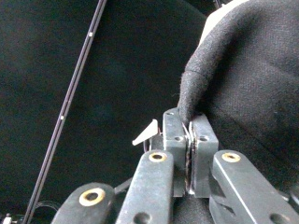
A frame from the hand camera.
What's the range from the camera to the surface at <37, 15>?
=> 1.17 meters
Can you tell if the surface at <59, 167> is more than 3 meters away from the camera? True or false?
=> false
What distance is the surface at <4, 172> from the camera at?
=> 1.23 meters
So how far is the surface at <117, 52> from the surface at <187, 22>?
=> 0.56 meters
Is the surface at <187, 22> or the surface at <22, 129> the nearer one?
=> the surface at <22, 129>
What's the distance from my viewpoint to the surface at <117, 52>?
=> 1.32 meters
If I'm looking through this camera, how far away is the surface at <131, 39>?
=> 1.34 meters
